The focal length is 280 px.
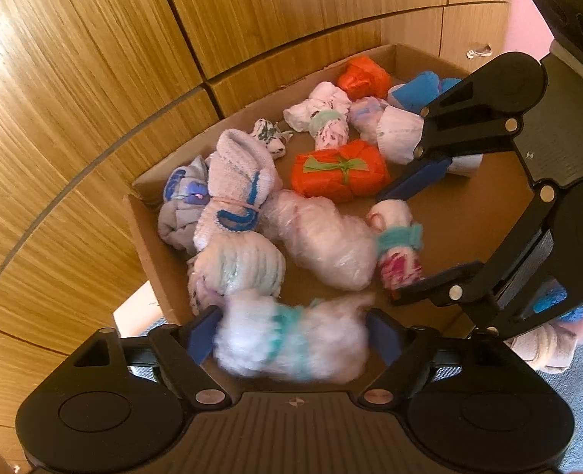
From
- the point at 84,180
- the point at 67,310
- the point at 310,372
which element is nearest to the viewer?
the point at 310,372

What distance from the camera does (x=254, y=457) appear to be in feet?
0.127

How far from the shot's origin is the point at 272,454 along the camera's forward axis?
0.040 metres

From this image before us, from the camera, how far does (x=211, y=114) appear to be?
0.698ft

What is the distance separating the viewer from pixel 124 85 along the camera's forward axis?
0.494 ft

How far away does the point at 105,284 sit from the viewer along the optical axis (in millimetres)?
251

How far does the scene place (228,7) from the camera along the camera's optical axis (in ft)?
0.498

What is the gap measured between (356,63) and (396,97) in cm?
5.1

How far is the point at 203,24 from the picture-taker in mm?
153

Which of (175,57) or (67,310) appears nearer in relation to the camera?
(175,57)

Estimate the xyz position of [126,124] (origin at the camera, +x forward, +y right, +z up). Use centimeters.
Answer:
(17.1, -11.9, 8.2)

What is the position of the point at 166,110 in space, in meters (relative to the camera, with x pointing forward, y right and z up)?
(0.186, -0.093, 0.095)

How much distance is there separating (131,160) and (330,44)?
0.203 m

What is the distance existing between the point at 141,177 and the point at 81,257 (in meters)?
0.098

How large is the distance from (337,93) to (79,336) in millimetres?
392

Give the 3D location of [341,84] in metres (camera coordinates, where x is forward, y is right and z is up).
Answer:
(0.242, 0.046, 0.145)

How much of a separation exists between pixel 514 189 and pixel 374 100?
14.2cm

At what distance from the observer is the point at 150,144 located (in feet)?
0.644

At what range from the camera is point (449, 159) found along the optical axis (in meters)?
0.136

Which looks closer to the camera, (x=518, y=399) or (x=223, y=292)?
(x=518, y=399)

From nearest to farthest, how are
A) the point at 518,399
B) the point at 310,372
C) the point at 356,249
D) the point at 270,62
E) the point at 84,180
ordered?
the point at 518,399
the point at 310,372
the point at 356,249
the point at 84,180
the point at 270,62

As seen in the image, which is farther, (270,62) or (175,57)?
(270,62)

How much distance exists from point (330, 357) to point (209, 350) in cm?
5.4
